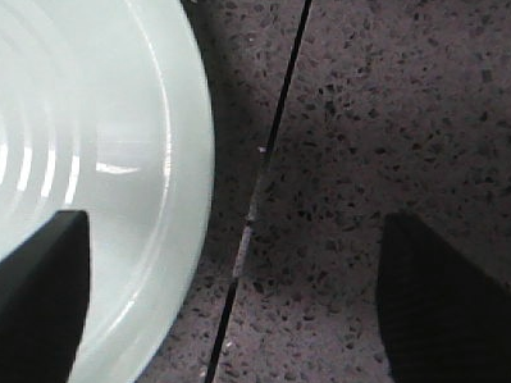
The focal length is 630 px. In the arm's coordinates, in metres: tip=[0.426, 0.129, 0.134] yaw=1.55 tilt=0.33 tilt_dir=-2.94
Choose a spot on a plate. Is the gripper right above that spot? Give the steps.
Plate: pixel (18, 78)
Where the gripper would land: (250, 194)
Offset right in the picture: about -0.067 m
Offset up in the picture: about 0.032 m
Picture right, in the arm's axes = (cos(yaw), sin(yaw)) = (cos(1.55), sin(1.55)) = (0.021, 1.000)
Picture up, in the arm's axes = (-sin(yaw), cos(yaw)) = (-1.000, 0.021)
Move = offset right * picture right + offset up * picture up = -0.067 * (0.021, 1.000) + 0.032 * (-1.000, 0.021) = (-0.033, -0.066) m
New position = tip + move = (0.426, 0.129) + (-0.033, -0.066) = (0.393, 0.063) m
Length of the move = sqrt((-0.033)^2 + (-0.066)^2) = 0.074 m
Lined up (within 0.02 m)? 0.074 >= 0.02, so no
